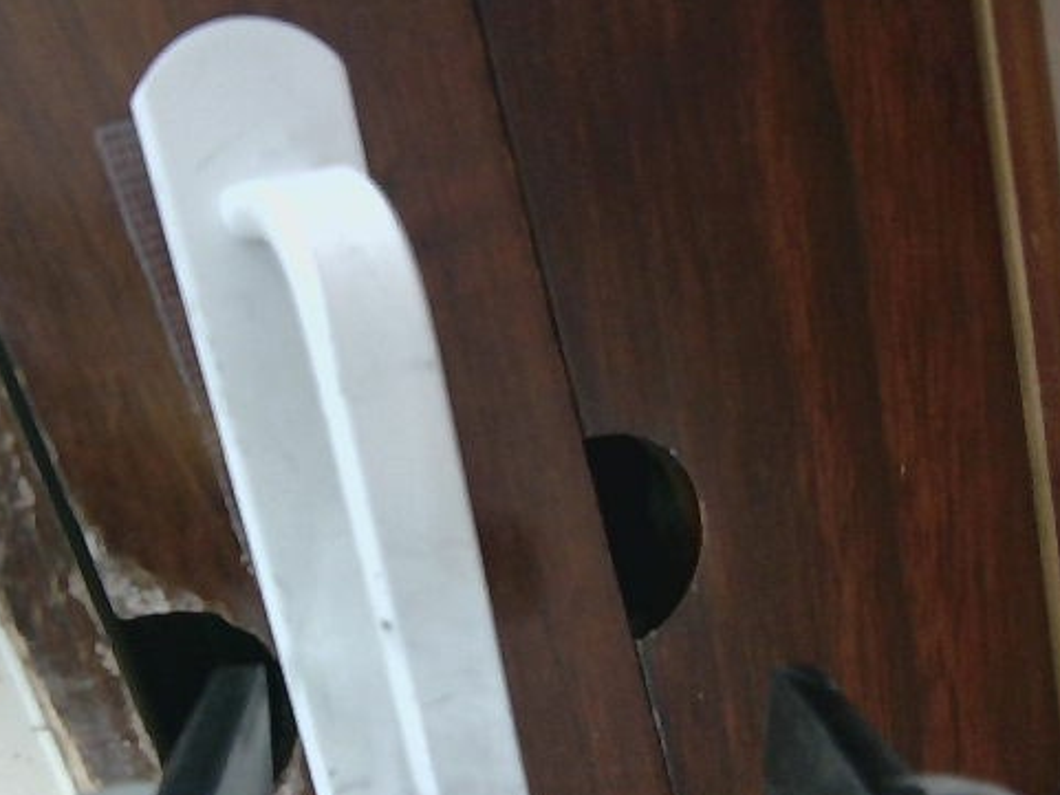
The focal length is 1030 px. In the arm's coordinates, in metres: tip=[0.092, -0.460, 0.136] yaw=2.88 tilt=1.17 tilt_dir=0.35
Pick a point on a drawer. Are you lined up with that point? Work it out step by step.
Drawer: at (754, 241)
Going straight down, the gripper lands at: (515, 686)
Gap right in the image ≈ -0.038 m (measured parallel to the ground, though from here the point appears right of the landing spot)
Gap up in the image ≈ 0.037 m
Image right, in the arm's axes = (cos(yaw), sin(yaw)) = (cos(2.88), sin(2.88)) = (-0.966, 0.259)
Image up, in the arm's axes = (-sin(yaw), cos(yaw)) = (-0.259, -0.966)
Move = gap right × image right + gap up × image up = -0.038 × (-0.966, 0.259) + 0.037 × (-0.259, -0.966) = (0.027, -0.046) m
Target = tip + move = (0.092, -0.460) + (0.027, -0.046) = (0.119, -0.506) m
Length of the move = √(0.027² + (-0.046)²) = 0.053 m
Lined up (within 0.02 m)? 0.053 ≥ 0.02, so no
